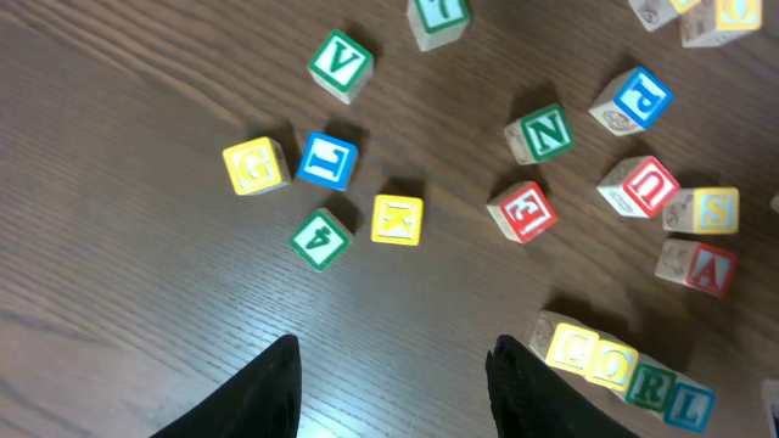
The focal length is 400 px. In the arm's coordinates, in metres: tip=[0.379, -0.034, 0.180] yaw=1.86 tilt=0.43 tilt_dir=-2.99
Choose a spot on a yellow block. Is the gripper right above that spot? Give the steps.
Yellow block: pixel (396, 229)
Spot straight below the gripper: (375, 258)
Gap right in the picture ≈ 0.012 m
Gap up in the picture ≈ 0.023 m
Picture right, in the arm's axes = (cos(yaw), sin(yaw)) = (cos(1.86), sin(1.86)) = (-0.285, 0.958)
Picture up, in the arm's axes = (-sin(yaw), cos(yaw)) = (-0.958, -0.285)
Move = gap right * picture right + gap up * picture up = 0.012 * (-0.285, 0.958) + 0.023 * (-0.958, -0.285) = (-0.025, 0.005) m
New position = tip + move = (0.379, -0.034) + (-0.025, 0.005) = (0.354, -0.029) m
Length of the move = sqrt((-0.025)^2 + 0.005^2) = 0.025 m
Lined up (within 0.02 m)? 0.025 >= 0.02, so no
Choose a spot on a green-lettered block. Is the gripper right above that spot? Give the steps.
Green-lettered block: pixel (320, 241)
Spot straight below the gripper: (375, 258)
Gap right in the picture ≈ -0.035 m
Gap up in the picture ≈ 0.015 m
Picture right, in the arm's axes = (cos(yaw), sin(yaw)) = (cos(1.86), sin(1.86)) = (-0.285, 0.958)
Picture up, in the arm's axes = (-sin(yaw), cos(yaw)) = (-0.958, -0.285)
Move = gap right * picture right + gap up * picture up = -0.035 * (-0.285, 0.958) + 0.015 * (-0.958, -0.285) = (-0.004, -0.038) m
New position = tip + move = (0.379, -0.034) + (-0.004, -0.038) = (0.375, -0.072) m
Length of the move = sqrt((-0.004)^2 + (-0.038)^2) = 0.038 m
Lined up (within 0.02 m)? 0.038 >= 0.02, so no
